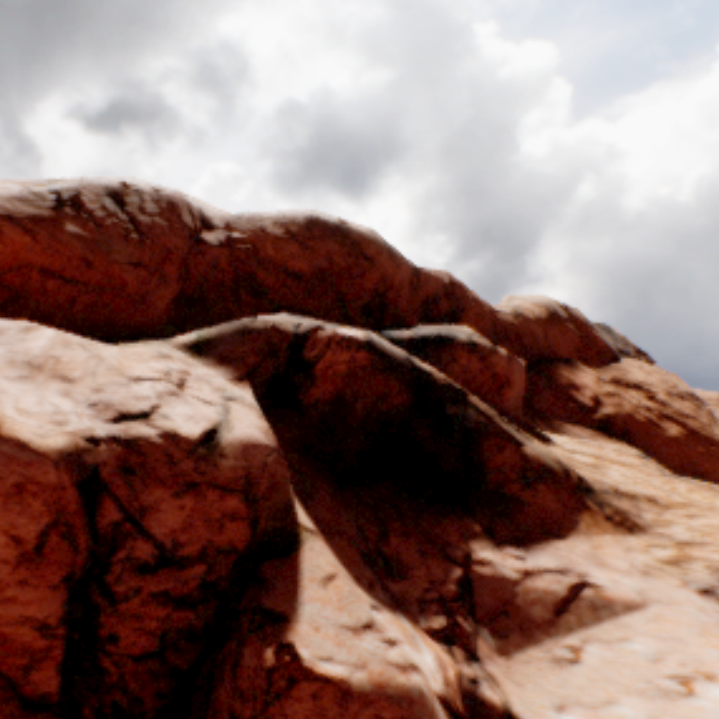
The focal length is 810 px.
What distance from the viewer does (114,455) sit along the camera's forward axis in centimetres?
1515

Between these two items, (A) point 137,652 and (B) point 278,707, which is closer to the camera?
(B) point 278,707

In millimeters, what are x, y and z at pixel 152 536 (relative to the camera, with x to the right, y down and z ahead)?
(-4026, 3440, 14971)

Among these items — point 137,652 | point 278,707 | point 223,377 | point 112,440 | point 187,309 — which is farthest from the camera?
point 187,309

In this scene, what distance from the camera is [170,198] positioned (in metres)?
27.0

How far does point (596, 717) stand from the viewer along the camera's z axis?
48.3ft

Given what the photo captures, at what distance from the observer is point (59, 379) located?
1680 centimetres

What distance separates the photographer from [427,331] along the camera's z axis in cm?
2524

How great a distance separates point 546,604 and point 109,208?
17.1m

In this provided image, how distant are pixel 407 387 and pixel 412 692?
377 inches

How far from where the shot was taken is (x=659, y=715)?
1461cm

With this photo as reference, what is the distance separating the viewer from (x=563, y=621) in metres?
17.6

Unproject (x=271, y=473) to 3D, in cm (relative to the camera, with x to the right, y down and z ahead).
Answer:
(-189, 240, 1659)

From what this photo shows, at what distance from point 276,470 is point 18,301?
1098 cm

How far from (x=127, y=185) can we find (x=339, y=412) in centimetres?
1134

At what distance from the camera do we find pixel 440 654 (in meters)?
15.2

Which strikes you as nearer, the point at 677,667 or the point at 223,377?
the point at 677,667

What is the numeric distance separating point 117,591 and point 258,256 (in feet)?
46.4

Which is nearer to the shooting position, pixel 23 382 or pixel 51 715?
pixel 51 715

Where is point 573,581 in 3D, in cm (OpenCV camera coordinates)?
(461, 498, 1837)

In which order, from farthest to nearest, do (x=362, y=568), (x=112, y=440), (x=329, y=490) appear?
(x=329, y=490) → (x=362, y=568) → (x=112, y=440)

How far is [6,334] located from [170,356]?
4.26 metres

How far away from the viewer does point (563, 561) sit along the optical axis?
755 inches
